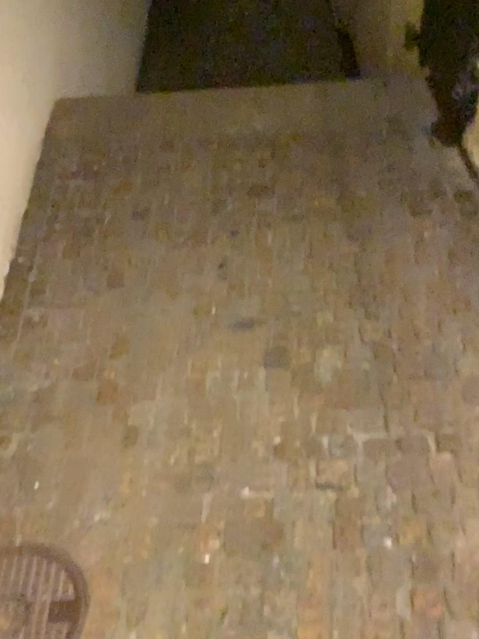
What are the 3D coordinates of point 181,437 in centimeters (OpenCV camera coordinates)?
(-13, 26, 168)

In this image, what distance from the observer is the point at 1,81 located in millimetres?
2224

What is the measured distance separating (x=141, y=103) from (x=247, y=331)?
1233 millimetres

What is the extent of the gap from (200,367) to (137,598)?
0.58 metres

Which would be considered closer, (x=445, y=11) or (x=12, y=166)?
(x=12, y=166)

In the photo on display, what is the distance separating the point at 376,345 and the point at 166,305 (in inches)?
21.4

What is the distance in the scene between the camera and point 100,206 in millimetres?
2320

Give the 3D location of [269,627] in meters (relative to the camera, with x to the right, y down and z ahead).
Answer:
(0.05, 0.55, 1.35)

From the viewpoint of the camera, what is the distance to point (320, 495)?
1534mm

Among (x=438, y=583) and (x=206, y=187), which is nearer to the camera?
(x=438, y=583)

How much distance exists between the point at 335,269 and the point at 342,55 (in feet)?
10.5

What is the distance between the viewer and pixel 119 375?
182 cm

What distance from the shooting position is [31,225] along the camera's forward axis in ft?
7.46

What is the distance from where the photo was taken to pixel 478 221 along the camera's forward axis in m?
2.13

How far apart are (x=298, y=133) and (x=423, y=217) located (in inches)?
23.6

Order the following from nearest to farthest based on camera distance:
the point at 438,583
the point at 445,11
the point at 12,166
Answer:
the point at 438,583 → the point at 12,166 → the point at 445,11

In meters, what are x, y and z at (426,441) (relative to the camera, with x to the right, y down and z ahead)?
(0.39, 0.26, 1.61)

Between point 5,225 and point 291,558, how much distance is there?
4.10ft

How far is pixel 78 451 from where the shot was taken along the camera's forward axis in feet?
5.48

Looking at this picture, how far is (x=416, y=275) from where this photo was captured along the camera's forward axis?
6.52ft

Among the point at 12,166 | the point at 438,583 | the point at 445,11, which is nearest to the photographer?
the point at 438,583

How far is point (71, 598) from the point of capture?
4.67 ft

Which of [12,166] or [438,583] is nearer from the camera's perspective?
[438,583]
